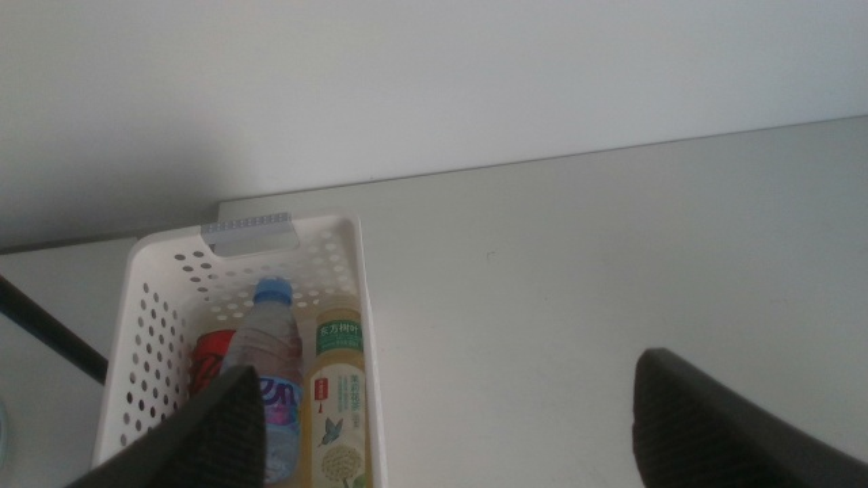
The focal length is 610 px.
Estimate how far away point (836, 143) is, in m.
0.665
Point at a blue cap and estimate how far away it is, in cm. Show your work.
Location: (273, 286)
Endpoints: (255, 290), (292, 291)
Size in the image = sqrt((292 - 255)^2 + (291 - 290)^2) = 37 px
True size ≈ 3.1 cm
Distance from the camera = focal length * true size / size in the image = 610 * 3.1 / 37 = 51.1 cm
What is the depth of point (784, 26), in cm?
56.5
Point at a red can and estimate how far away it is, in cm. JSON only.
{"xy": [212, 344], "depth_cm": 54.3}
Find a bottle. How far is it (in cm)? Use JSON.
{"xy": [266, 339], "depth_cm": 48.6}
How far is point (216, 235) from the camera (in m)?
0.485
